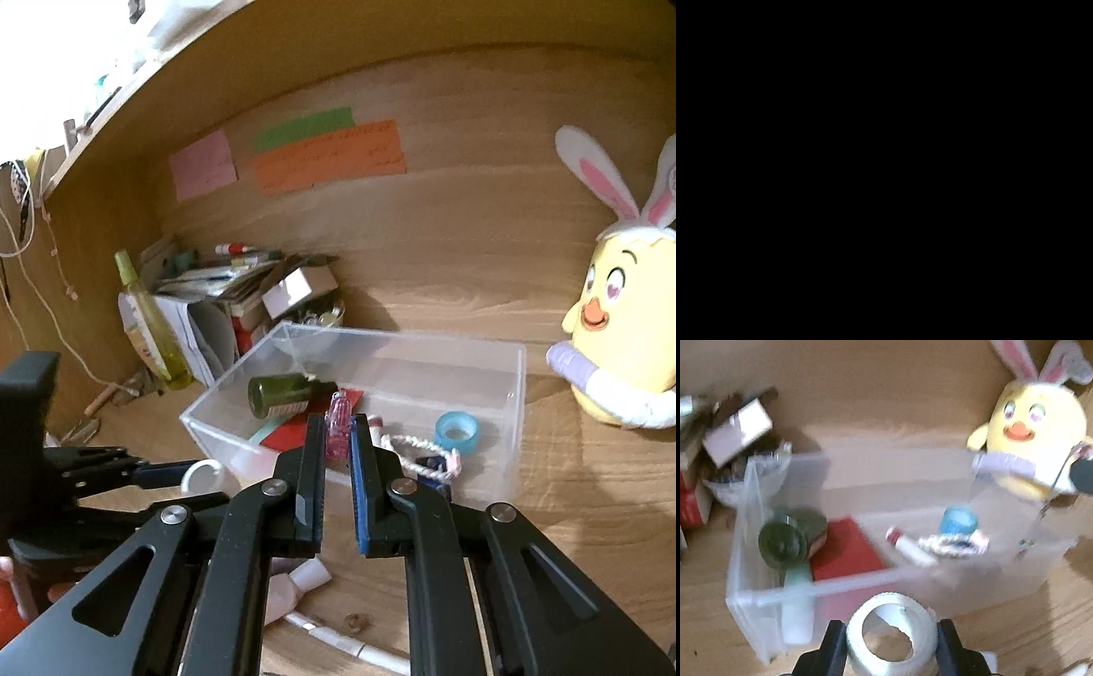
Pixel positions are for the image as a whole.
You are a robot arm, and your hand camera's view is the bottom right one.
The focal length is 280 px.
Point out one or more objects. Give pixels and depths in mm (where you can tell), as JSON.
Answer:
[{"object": "white ribbed tape roll", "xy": [888, 651], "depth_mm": 186}, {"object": "clear rectangular plastic bin", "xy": [764, 599]}]

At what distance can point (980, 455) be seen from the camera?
0.320 m

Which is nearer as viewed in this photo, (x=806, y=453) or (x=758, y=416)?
(x=758, y=416)

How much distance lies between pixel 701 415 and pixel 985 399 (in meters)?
0.394

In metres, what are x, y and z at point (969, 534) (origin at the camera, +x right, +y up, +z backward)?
(0.086, -0.025, -0.284)

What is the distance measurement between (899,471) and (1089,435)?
313mm

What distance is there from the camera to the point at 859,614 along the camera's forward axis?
0.117 m

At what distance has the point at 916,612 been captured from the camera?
0.116 metres

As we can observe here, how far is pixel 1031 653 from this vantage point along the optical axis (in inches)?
7.46

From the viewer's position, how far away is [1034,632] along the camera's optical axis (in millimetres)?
207

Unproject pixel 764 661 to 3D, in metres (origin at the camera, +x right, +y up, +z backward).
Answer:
(-0.087, -0.103, -0.163)

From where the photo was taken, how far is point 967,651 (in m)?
0.087

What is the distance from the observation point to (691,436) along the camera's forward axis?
0.229m

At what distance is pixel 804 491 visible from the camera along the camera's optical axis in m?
0.275

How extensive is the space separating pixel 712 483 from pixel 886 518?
195 millimetres

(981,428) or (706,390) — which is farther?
(981,428)

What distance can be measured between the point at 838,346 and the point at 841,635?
12.91 inches

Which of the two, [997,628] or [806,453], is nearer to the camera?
[997,628]
